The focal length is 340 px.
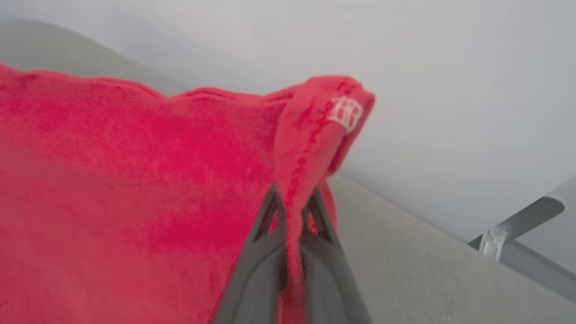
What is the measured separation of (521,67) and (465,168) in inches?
7.42

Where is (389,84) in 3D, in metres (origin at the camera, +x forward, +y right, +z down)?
(0.481, 0.143, -0.110)

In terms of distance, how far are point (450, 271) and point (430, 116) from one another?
229 millimetres

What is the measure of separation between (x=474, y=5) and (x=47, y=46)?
64.1 centimetres

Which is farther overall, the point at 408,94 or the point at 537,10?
the point at 408,94

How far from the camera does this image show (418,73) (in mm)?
445

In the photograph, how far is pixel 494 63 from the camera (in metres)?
0.381

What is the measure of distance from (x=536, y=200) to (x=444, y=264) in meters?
0.262

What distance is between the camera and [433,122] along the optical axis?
48.6 cm

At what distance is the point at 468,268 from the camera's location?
13.53 inches

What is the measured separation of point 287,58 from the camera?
1.664 ft

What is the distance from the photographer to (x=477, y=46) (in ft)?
1.242

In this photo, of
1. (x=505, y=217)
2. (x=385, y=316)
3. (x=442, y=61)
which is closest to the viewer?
(x=385, y=316)

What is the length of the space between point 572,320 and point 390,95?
0.329m

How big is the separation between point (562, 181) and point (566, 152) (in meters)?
0.057

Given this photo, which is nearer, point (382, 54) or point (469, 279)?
point (469, 279)

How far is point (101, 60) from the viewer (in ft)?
1.791

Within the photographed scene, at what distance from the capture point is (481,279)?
0.336 metres

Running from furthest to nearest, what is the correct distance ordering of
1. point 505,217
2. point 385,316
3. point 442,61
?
point 505,217 > point 442,61 > point 385,316

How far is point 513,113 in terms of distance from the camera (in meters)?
0.413

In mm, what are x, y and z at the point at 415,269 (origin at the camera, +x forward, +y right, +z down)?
(337, 125, 105)

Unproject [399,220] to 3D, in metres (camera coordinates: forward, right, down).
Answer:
(0.372, 0.121, 0.063)

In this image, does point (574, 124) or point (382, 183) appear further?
point (382, 183)
